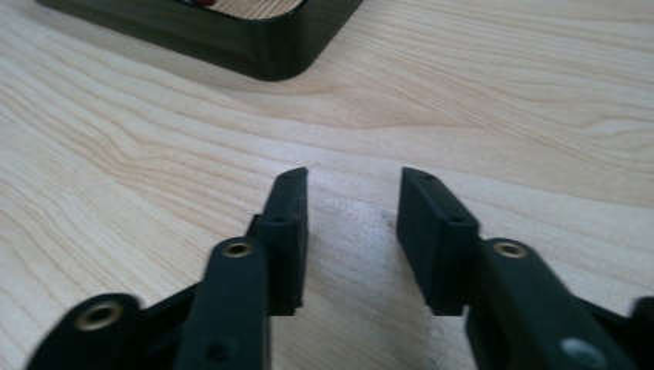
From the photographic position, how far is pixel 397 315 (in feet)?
0.321

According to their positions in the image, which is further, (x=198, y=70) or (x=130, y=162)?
(x=198, y=70)

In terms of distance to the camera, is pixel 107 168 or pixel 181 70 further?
pixel 181 70

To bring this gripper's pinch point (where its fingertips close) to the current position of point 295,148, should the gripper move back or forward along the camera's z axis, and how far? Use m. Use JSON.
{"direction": "forward", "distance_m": 0.019}

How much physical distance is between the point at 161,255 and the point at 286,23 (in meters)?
0.096

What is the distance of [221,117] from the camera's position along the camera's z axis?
5.62 inches

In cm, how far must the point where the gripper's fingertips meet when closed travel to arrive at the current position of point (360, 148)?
2.6

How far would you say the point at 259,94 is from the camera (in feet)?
0.484

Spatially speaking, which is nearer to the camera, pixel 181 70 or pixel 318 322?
pixel 318 322

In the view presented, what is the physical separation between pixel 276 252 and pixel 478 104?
10.9 centimetres

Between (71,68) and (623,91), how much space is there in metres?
0.252

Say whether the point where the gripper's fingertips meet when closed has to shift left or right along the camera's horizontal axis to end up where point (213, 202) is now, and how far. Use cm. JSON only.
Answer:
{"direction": "left", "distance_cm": 5.0}

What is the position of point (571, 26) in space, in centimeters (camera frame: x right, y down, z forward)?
(11.5, -7.4, 15.6)

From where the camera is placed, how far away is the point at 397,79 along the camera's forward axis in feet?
0.479

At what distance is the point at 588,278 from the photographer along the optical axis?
0.325 ft

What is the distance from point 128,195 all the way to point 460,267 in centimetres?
11.8

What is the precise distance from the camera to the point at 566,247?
0.104m

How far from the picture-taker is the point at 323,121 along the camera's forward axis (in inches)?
5.40

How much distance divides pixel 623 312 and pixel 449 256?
66 mm

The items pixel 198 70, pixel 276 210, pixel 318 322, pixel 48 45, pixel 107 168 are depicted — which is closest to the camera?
pixel 276 210

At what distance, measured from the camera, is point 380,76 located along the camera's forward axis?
148mm

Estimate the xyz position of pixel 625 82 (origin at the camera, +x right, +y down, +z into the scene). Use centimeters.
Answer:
(12.2, -4.2, 13.6)

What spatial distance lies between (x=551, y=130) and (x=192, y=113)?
0.478 feet

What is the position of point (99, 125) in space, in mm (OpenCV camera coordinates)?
(-99, -26, 146)

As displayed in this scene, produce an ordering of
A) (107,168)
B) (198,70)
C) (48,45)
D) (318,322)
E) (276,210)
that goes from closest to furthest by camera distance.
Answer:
(276,210) → (318,322) → (107,168) → (198,70) → (48,45)

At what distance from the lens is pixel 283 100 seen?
0.145 metres

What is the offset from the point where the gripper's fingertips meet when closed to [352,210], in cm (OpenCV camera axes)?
(0.0, 0.2, 0.4)
